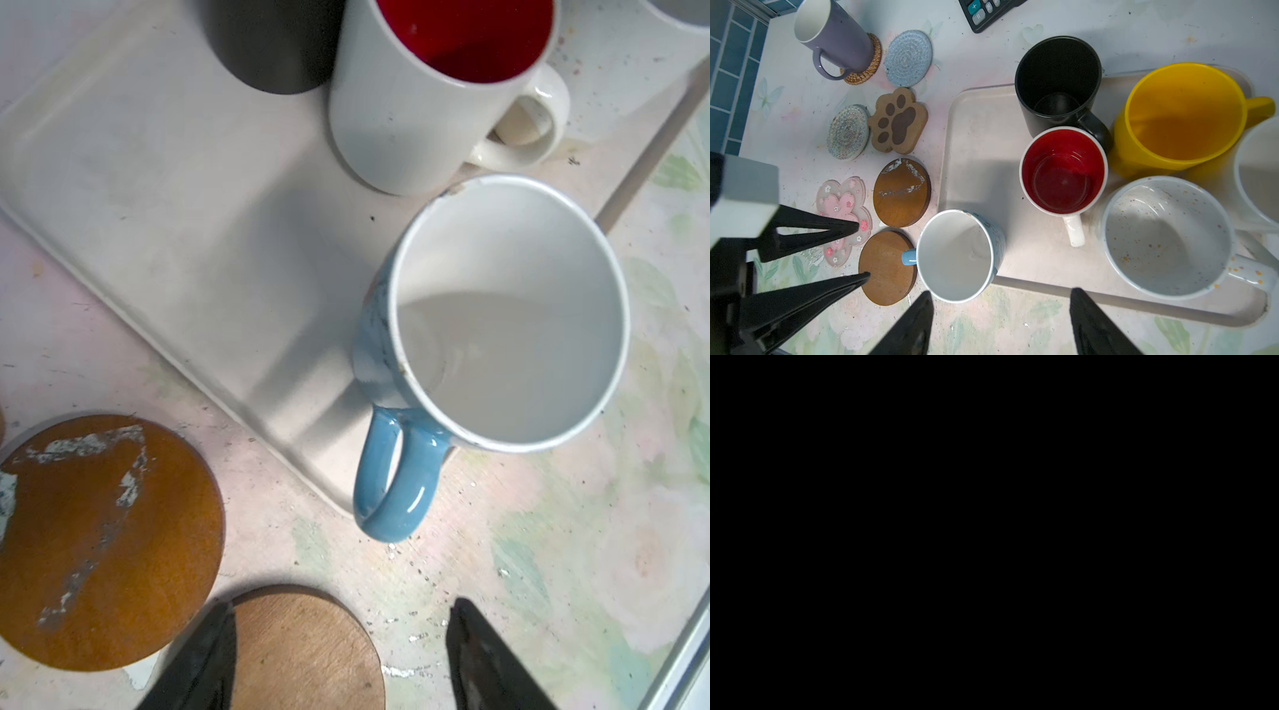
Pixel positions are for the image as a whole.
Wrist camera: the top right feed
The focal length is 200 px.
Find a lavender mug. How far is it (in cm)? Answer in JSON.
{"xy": [833, 33], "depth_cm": 33.2}
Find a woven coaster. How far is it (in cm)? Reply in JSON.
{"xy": [872, 64], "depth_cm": 40.3}
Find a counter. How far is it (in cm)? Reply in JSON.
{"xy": [801, 101], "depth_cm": 45.8}
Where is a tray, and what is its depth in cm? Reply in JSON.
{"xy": [981, 138], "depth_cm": 31.8}
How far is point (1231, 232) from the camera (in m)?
0.148
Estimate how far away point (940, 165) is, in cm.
33.6
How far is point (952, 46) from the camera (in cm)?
36.1
